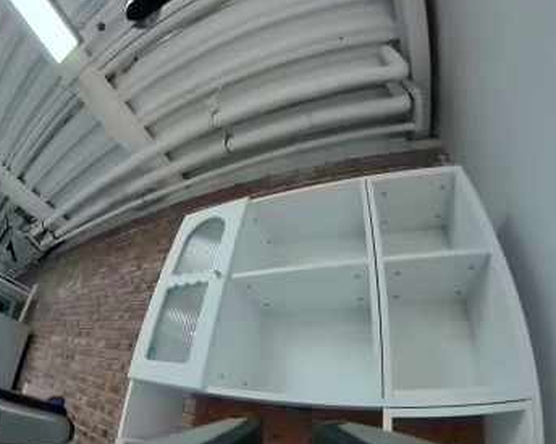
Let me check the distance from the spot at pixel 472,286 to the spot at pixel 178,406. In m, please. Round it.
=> 1.04 m
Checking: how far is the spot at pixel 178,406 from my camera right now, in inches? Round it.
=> 26 in
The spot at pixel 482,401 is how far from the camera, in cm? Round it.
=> 26 cm
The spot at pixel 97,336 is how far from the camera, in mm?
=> 1221 mm
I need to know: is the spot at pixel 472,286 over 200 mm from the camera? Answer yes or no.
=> yes
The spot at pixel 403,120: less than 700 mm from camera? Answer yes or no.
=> no
